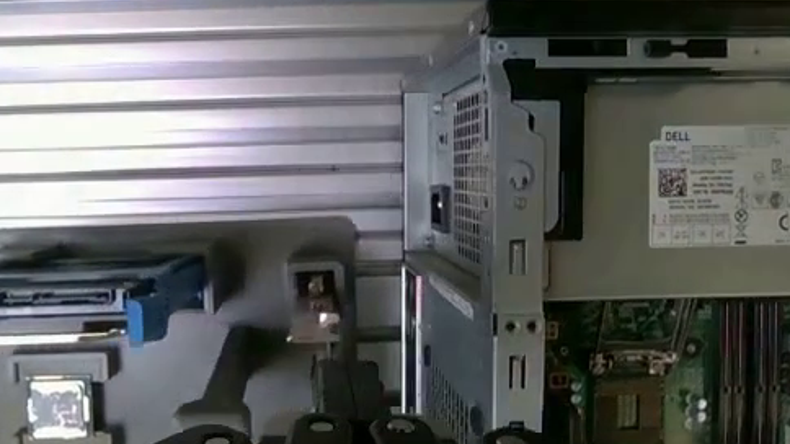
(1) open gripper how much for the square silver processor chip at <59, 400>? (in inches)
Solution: 1.4
